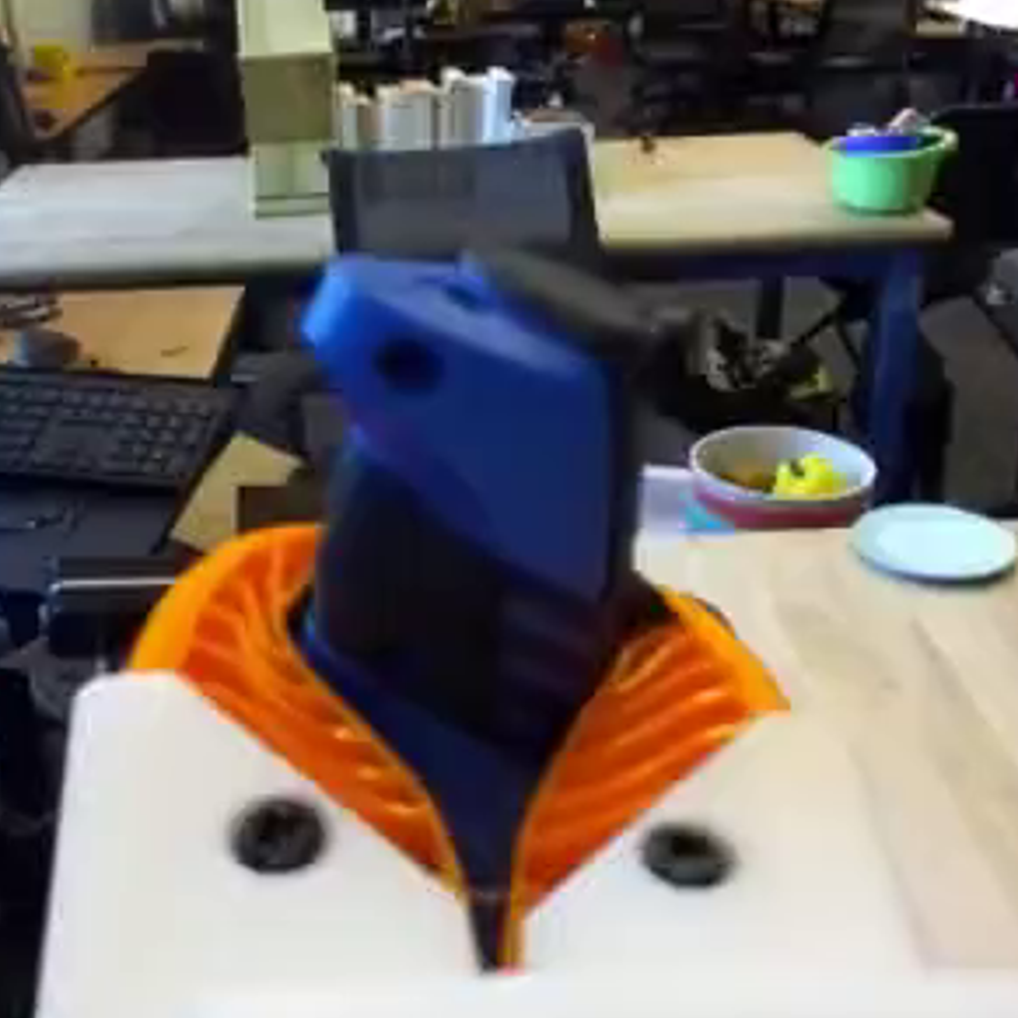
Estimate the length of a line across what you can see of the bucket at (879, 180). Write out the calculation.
True size ≈ 18.4 cm
Opposite edges: (829, 178), (934, 168)
Apparent size = √((934 - 829)² + (178 - 168)²) = 105 px
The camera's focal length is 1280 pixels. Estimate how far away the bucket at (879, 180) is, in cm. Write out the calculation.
Distance = focal length × true size / apparent size = 1280 × 18.4 / 105 = 224.3 cm
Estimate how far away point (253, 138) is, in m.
2.513
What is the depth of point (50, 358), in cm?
181.6
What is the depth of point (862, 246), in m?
2.287
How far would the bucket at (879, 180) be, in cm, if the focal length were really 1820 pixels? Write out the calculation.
Distance = focal length × true size / apparent size = 1820 × 18.4 / 105 = 318.9 cm
